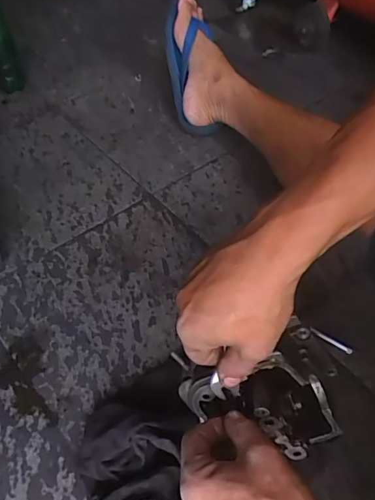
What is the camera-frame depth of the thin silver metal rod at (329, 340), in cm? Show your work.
Edge pixels: (310, 329), (352, 353)
Real size across the view ≈ 6.0 cm
Size in the image = √((352 − 310)² + (353 − 329)²) = 48 px
Focal length ≈ 450 px
Depth = focal length × real size ÷ size in the image = 450 × 6.0 ÷ 48 = 56.2 cm
